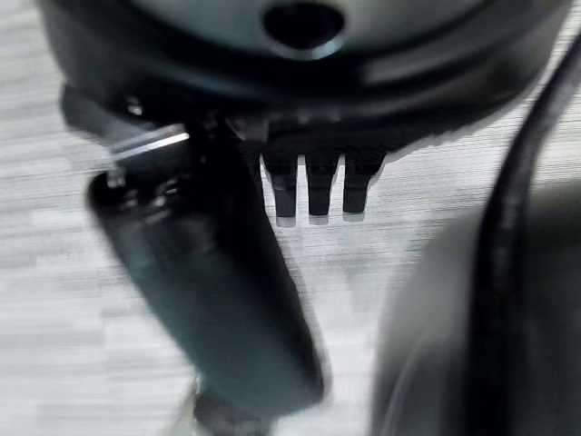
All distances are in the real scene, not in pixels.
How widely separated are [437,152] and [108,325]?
839 mm

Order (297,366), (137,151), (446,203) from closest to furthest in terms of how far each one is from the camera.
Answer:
(137,151)
(297,366)
(446,203)

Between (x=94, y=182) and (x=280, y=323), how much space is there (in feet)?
0.194

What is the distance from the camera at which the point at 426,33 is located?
5.0 centimetres

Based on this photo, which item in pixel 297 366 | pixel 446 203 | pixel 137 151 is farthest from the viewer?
pixel 446 203

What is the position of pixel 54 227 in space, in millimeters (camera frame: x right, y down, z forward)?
(-540, 0, 626)

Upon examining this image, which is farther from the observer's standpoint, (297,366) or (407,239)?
(407,239)

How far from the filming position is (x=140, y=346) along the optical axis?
65.2cm

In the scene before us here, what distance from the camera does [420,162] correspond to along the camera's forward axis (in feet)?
1.904

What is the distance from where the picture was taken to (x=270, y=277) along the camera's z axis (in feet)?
0.231

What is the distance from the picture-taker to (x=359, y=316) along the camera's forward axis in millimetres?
598

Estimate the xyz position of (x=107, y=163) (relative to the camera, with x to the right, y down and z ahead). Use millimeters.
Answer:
(-408, -142, 614)

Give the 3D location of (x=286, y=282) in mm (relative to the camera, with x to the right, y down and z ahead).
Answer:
(-1, 17, 84)

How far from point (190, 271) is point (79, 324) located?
2.581 feet

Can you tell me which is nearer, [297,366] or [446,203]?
[297,366]

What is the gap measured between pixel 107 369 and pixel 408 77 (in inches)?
33.42

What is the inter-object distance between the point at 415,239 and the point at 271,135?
0.590 metres

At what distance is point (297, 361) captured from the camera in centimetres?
8.5

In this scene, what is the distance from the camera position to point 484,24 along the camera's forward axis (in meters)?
0.053

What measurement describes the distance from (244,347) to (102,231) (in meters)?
0.048

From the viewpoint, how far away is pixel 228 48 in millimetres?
45

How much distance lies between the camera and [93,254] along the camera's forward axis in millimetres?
631

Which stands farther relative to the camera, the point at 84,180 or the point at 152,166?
the point at 84,180
